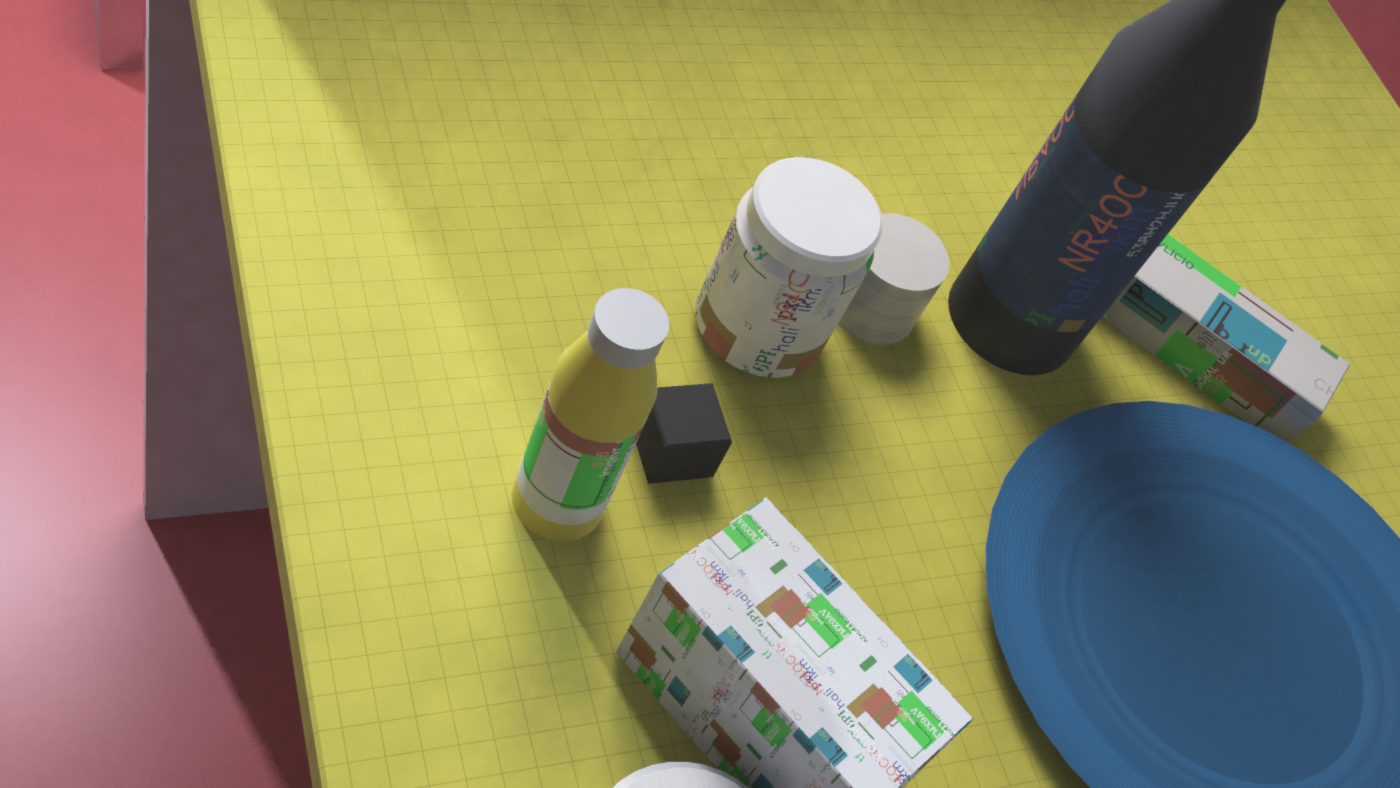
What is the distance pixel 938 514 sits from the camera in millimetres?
785

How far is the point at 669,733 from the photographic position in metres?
0.676

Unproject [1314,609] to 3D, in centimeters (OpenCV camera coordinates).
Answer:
(31.7, 11.1, 81.3)

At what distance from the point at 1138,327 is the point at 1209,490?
105mm

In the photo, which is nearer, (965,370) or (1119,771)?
(1119,771)

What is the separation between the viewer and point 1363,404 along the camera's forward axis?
3.015 feet

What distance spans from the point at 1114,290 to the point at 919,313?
0.100 meters

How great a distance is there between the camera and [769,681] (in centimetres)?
61.9

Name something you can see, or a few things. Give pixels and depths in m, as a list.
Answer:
- cylinder [897,282]: 0.802 m
- box [785,665]: 0.625 m

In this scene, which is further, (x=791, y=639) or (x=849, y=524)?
(x=849, y=524)

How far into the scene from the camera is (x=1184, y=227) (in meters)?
0.965

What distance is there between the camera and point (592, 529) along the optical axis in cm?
72.1

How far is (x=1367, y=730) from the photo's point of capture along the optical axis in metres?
0.776

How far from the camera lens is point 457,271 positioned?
786mm

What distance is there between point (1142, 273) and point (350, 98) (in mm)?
439

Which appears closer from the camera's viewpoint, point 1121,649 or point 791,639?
point 791,639

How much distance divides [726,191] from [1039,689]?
320 mm

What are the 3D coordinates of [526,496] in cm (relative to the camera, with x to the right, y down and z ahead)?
(-7.7, 4.6, 70.1)
